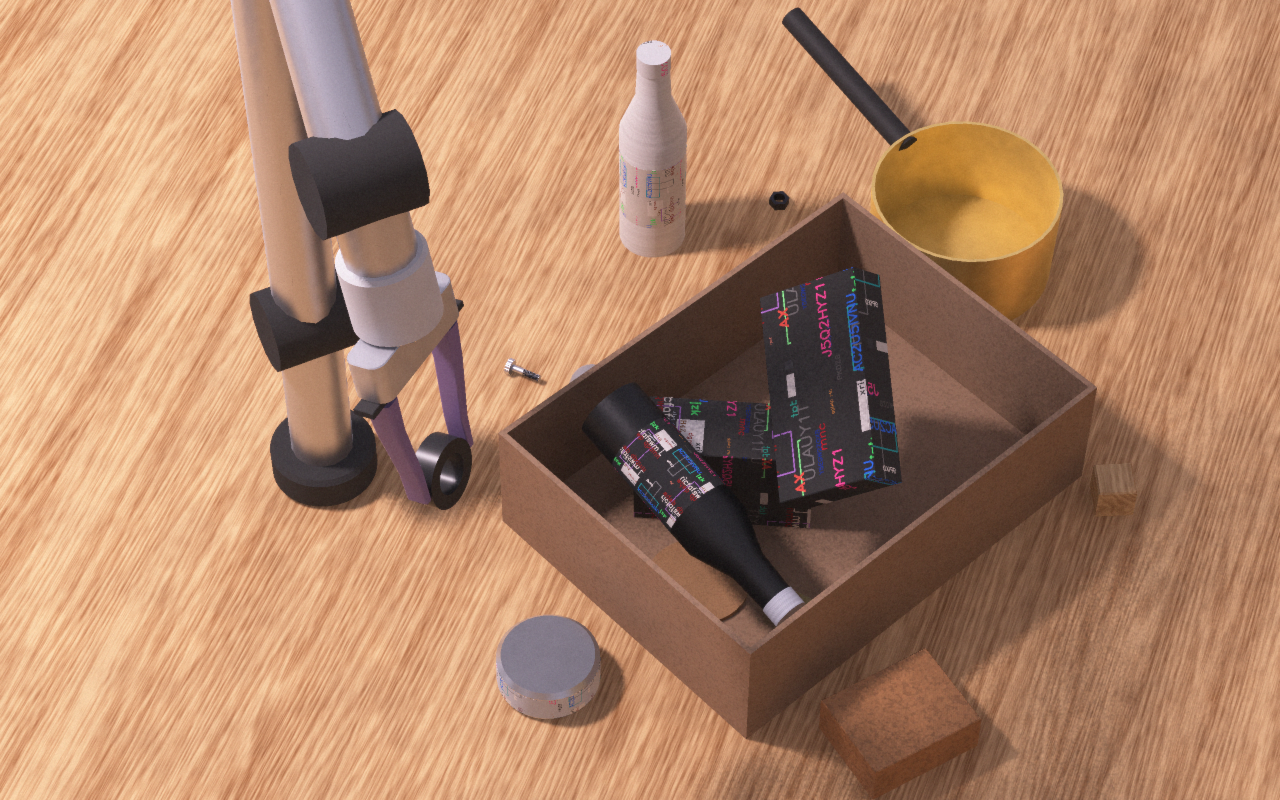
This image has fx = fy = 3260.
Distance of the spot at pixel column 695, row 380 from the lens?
about 286 cm
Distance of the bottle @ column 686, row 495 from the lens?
about 263 cm
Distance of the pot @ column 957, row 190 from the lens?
about 301 cm
